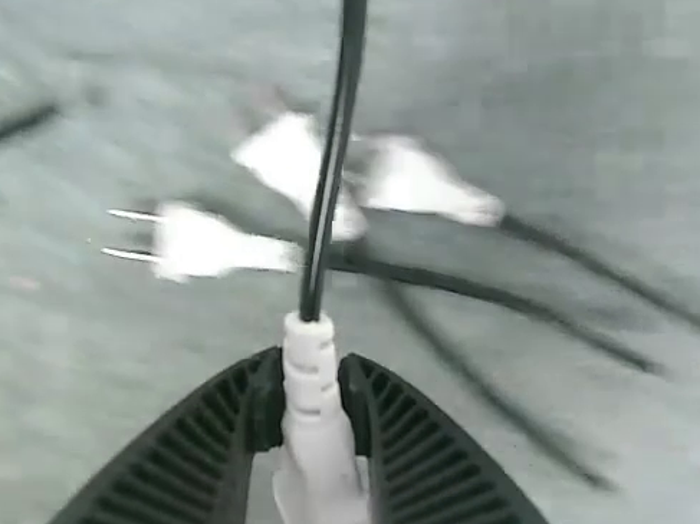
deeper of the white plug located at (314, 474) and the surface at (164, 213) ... the surface at (164, 213)
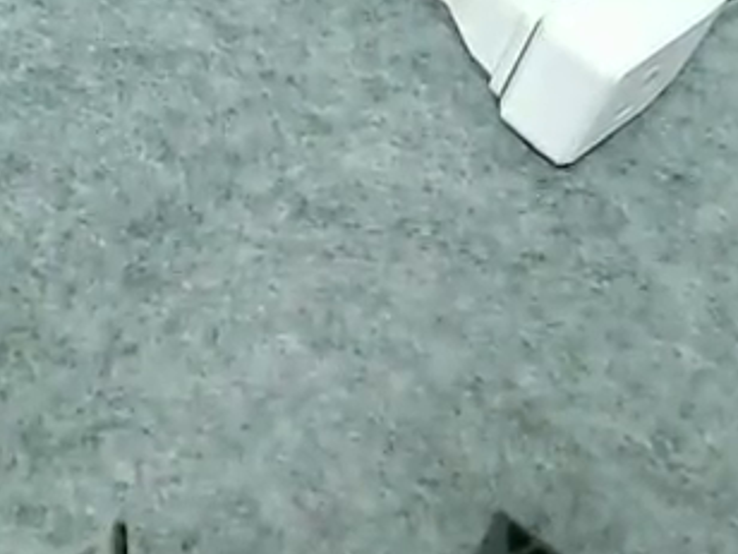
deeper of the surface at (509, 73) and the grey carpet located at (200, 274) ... the surface at (509, 73)
